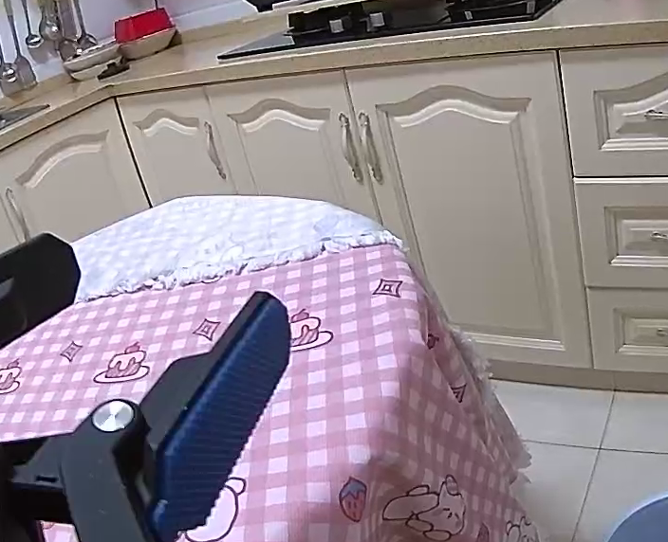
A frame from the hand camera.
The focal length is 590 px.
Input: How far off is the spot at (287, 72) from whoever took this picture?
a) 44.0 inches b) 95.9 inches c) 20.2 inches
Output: a
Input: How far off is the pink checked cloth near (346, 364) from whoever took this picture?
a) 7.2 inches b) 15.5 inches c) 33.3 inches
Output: b
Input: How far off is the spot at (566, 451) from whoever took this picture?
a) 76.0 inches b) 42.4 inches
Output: b
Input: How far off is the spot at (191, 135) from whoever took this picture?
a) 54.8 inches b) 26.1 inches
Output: a
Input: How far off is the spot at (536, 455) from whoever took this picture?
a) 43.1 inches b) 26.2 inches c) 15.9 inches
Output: a
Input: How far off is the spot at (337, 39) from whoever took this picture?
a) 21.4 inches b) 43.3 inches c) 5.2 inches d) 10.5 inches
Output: b
